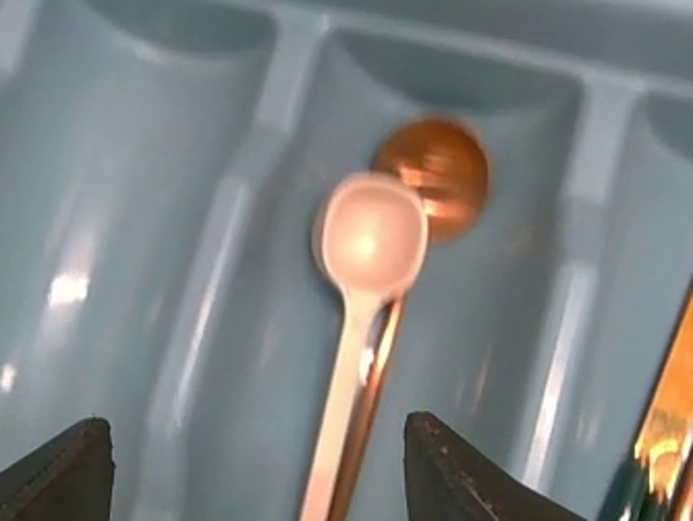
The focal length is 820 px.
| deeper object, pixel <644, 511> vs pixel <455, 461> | Pixel <644, 511>. |
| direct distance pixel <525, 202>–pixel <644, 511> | 0.129 m. |
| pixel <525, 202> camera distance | 0.338 m. |
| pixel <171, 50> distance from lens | 0.372 m. |
